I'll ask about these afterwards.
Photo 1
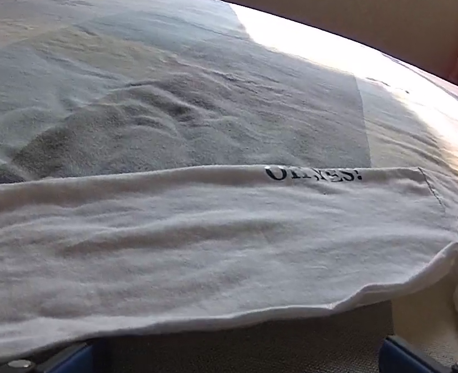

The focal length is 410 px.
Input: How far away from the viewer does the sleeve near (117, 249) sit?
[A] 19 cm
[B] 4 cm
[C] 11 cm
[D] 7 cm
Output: A
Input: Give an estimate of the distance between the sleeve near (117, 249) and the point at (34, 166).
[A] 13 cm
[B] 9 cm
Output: B
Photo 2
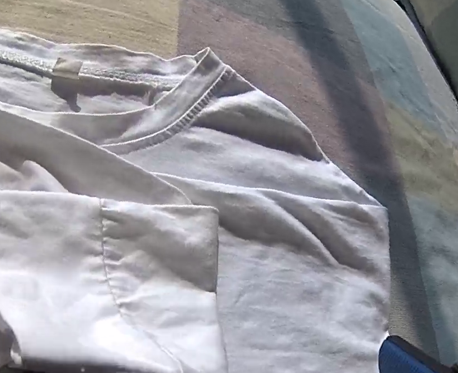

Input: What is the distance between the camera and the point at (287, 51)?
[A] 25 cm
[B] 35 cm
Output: B
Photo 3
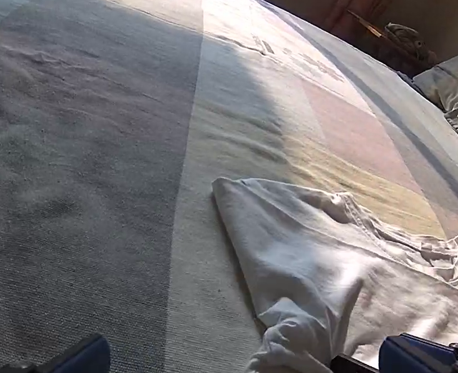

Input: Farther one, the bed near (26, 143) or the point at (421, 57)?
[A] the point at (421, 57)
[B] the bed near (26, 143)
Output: A
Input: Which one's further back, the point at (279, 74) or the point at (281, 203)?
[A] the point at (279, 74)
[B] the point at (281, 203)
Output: A
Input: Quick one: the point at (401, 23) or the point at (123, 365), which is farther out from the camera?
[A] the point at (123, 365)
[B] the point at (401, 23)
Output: B
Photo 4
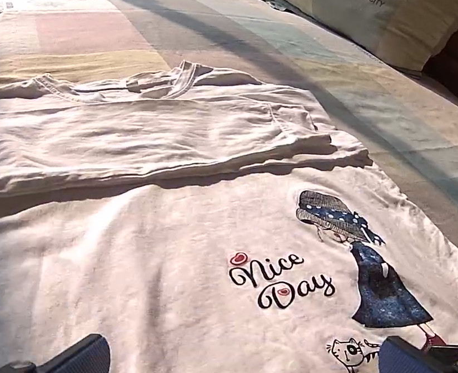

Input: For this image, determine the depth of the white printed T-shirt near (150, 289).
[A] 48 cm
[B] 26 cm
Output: B
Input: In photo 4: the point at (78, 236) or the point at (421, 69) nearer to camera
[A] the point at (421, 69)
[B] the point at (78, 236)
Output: B
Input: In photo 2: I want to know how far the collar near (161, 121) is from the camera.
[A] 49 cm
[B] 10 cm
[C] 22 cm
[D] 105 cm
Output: C
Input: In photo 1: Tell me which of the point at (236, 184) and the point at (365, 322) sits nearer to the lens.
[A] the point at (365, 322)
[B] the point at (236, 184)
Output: A
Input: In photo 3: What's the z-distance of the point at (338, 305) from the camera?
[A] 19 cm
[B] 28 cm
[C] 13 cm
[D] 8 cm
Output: B
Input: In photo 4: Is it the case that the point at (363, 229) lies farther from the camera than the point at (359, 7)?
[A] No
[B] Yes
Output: A
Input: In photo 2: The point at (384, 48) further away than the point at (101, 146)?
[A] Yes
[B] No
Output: A
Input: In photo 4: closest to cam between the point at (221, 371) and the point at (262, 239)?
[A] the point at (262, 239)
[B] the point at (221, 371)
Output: B
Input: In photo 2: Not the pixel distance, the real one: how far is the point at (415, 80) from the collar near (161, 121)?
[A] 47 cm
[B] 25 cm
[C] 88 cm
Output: A
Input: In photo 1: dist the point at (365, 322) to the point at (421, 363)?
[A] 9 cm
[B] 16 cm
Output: A
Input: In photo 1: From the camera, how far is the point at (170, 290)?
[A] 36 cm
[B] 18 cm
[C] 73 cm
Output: B
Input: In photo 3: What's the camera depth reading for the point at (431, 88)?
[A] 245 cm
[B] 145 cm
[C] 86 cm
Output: B
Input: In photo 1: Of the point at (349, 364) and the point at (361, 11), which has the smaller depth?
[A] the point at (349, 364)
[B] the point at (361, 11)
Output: A
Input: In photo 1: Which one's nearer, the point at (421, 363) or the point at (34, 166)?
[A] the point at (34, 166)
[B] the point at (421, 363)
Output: B
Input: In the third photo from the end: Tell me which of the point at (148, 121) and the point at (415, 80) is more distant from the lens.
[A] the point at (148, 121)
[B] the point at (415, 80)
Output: B
